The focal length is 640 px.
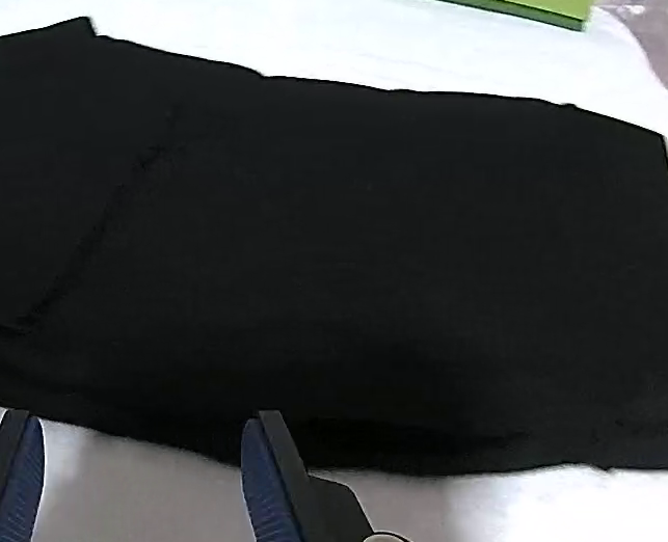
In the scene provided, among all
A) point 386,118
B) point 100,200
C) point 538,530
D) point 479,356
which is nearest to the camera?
point 538,530

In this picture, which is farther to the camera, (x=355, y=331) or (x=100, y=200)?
(x=100, y=200)

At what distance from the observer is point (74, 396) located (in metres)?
0.162

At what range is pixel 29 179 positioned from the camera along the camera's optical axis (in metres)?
0.226

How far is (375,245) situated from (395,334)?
4.0cm

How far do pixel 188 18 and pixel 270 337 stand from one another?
0.284m

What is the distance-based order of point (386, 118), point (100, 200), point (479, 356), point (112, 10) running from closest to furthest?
point (479, 356) → point (100, 200) → point (386, 118) → point (112, 10)

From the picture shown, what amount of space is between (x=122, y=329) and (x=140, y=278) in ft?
0.071

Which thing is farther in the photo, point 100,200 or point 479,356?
point 100,200

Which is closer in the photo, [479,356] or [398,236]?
[479,356]

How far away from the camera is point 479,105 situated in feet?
0.963

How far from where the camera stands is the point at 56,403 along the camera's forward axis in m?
0.162

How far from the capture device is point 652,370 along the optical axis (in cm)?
17.9

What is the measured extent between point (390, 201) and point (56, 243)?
0.392 ft

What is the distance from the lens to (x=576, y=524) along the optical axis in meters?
0.162

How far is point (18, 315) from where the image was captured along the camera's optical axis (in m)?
0.178

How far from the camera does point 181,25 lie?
1.233 ft

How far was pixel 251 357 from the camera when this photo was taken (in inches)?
6.91

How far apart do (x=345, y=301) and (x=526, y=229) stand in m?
0.081

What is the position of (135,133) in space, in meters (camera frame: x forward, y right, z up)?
(0.254, -0.081, 0.058)

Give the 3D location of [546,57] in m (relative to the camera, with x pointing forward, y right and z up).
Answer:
(0.404, 0.153, 0.139)

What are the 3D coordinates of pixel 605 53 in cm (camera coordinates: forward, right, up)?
(43.2, 21.3, 15.5)

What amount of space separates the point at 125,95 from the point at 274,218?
0.369 ft
